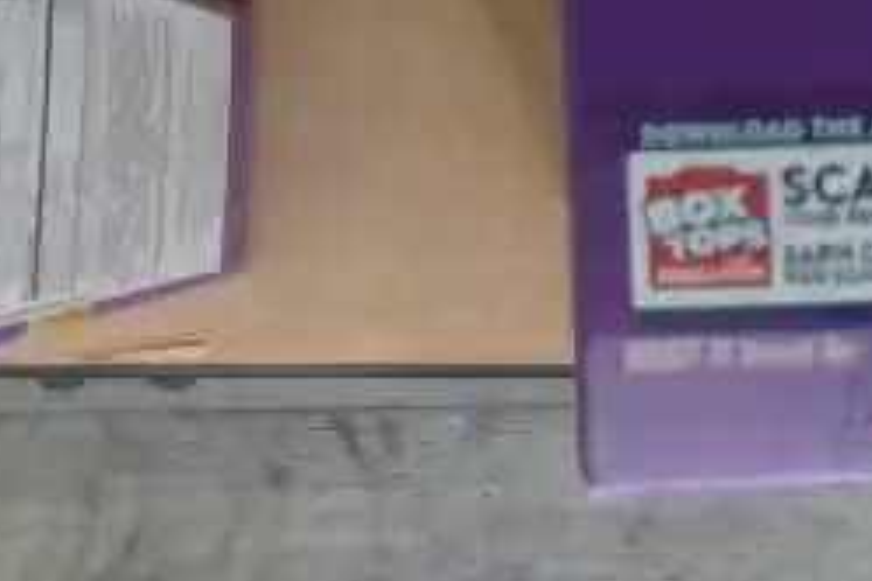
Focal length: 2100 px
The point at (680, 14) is 7.9 inches above the shelf.
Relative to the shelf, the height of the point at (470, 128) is 0.0 inches.
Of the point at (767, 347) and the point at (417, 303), the point at (767, 347) is higher.
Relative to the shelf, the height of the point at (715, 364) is 7.9 inches.
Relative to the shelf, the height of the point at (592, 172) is 7.9 inches.
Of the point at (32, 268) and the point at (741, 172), the point at (741, 172) is higher.
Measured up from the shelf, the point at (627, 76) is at 7.9 inches.
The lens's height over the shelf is 14.5 inches.
